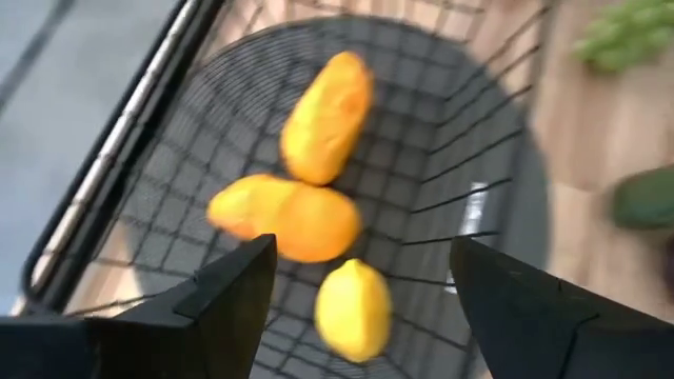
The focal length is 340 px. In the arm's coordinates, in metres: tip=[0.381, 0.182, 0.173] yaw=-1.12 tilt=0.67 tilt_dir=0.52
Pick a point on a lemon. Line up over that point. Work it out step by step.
Lemon: at (352, 315)
Going straight down, the gripper lands at: (366, 280)
Error right in the picture ≈ -0.010 m
Error up in the picture ≈ -0.023 m
Picture right, in the arm's axes = (cos(yaw), sin(yaw)) = (cos(-1.12), sin(-1.12)) = (0.436, -0.900)
Picture up, in the arm's axes = (-sin(yaw), cos(yaw)) = (0.900, 0.436)
Move = error right × picture right + error up × picture up = -0.010 × (0.436, -0.900) + (-0.023) × (0.900, 0.436) = (-0.025, -0.001) m
Goal = tip + move = (0.381, 0.182) + (-0.025, -0.001) = (0.356, 0.181) m
Length of the move = √((-0.025)² + (-0.001)²) = 0.025 m
Lined up before the move (within 0.02 m)? 0.025 ≥ 0.02, so no
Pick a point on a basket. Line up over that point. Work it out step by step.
Basket: at (440, 179)
Going straight down, the gripper lands at: (366, 280)
Error right in the picture ≈ 0.069 m
Error up in the picture ≈ 0.088 m
Picture right, in the arm's axes = (cos(yaw), sin(yaw)) = (cos(-1.12), sin(-1.12)) = (0.436, -0.900)
Picture up, in the arm's axes = (-sin(yaw), cos(yaw)) = (0.900, 0.436)
Move = error right × picture right + error up × picture up = 0.069 × (0.436, -0.900) + 0.088 × (0.900, 0.436) = (0.109, -0.024) m
Goal = tip + move = (0.381, 0.182) + (0.109, -0.024) = (0.490, 0.158) m
Length of the move = √(0.109² + (-0.024)²) = 0.112 m
Lined up before the move (within 0.02 m)? 0.112 ≥ 0.02, so no
